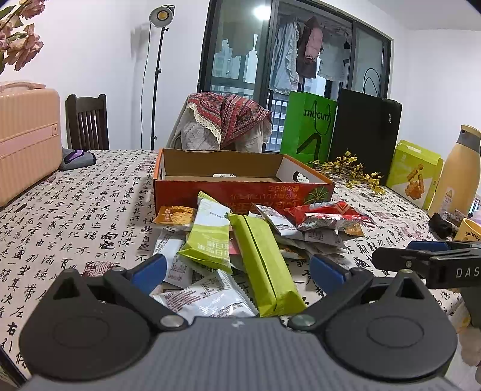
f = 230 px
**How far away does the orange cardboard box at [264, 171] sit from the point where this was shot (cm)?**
I'd say 60.9 centimetres.

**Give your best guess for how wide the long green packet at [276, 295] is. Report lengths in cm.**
Looks like 4.2 centimetres.

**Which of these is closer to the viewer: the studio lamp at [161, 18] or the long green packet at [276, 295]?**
That would be the long green packet.

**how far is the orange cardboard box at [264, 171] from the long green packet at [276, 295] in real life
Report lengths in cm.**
roughly 44.5 centimetres

